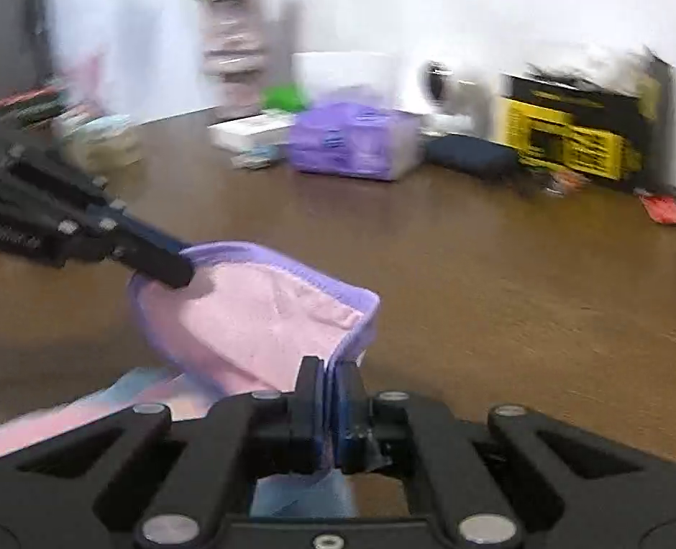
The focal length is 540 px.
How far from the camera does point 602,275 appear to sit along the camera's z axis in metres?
0.37

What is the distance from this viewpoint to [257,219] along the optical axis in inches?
20.21

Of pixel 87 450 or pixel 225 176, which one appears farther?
pixel 225 176

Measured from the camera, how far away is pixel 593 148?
0.52 meters

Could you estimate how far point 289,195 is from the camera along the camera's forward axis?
57.4 centimetres

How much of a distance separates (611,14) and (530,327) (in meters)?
0.43

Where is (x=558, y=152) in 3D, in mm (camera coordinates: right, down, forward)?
(247, -135, 557)

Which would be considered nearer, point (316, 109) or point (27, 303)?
point (27, 303)

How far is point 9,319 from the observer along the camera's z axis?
1.205ft

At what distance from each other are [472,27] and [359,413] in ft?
2.27

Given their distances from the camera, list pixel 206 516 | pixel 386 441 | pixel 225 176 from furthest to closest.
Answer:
1. pixel 225 176
2. pixel 386 441
3. pixel 206 516

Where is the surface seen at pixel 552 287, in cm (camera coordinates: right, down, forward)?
(15.0, 1.0, 35.7)

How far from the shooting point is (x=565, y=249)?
1.346 ft

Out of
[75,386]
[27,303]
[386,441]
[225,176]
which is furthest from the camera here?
[225,176]

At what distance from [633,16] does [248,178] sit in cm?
49.9

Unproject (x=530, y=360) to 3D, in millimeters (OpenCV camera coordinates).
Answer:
(108, 49, 288)

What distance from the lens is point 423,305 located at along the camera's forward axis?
35.1 centimetres

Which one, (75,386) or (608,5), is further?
(608,5)

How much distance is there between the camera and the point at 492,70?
2.194 ft

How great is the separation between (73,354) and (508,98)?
525 mm

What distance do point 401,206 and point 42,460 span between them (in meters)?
0.47

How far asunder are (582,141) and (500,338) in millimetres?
330

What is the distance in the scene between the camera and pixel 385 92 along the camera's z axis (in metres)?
0.58
